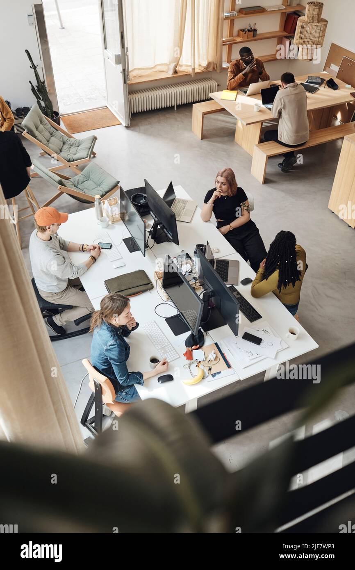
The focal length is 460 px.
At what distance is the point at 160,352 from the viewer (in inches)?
129

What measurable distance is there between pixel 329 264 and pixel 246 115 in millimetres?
2468

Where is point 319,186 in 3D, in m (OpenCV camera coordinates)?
(1.94, -1.34, 6.20)

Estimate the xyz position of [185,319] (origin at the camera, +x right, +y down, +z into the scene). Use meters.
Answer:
(0.06, 0.25, 3.32)

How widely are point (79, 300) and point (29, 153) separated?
360 centimetres

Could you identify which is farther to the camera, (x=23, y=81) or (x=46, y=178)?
(x=23, y=81)

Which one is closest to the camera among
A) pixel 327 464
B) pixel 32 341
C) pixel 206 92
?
pixel 327 464

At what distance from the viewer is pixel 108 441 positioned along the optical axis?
368mm

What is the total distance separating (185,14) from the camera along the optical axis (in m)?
6.74

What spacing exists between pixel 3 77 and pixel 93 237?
12.6ft

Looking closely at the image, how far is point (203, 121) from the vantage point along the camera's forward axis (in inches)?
285

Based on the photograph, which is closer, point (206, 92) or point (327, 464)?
point (327, 464)

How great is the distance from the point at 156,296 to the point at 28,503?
337 centimetres

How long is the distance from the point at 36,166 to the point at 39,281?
1.94 meters

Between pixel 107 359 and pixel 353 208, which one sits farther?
pixel 353 208

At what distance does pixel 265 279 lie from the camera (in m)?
3.56

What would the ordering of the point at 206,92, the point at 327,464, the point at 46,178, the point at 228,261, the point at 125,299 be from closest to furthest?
the point at 327,464, the point at 125,299, the point at 228,261, the point at 46,178, the point at 206,92

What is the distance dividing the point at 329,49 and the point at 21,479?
28.1 ft

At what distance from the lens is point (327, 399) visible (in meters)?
0.42

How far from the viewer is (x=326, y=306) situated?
181 inches

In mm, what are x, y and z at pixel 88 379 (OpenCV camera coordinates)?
(-759, 804, 3893)

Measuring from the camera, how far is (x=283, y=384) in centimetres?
46

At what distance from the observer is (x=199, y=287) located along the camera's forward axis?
12.3ft
